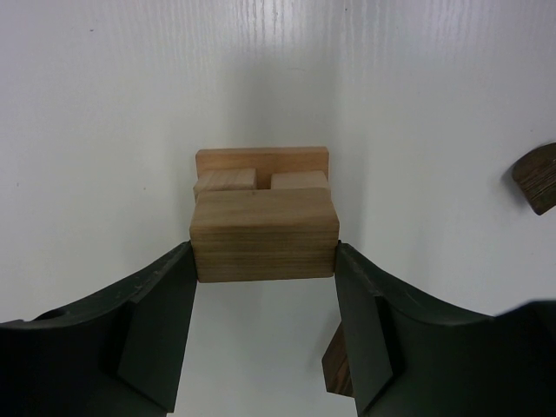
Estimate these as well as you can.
Query: Disregarding distance from the camera, which is smaller: the low wood block tower or the light tan rectangular wooden block seen at 262,237?
Result: light tan rectangular wooden block
Query: Direction in the image for moving the light tan rectangular wooden block seen at 262,237 to the low wood block tower? Answer up or down.
Result: up
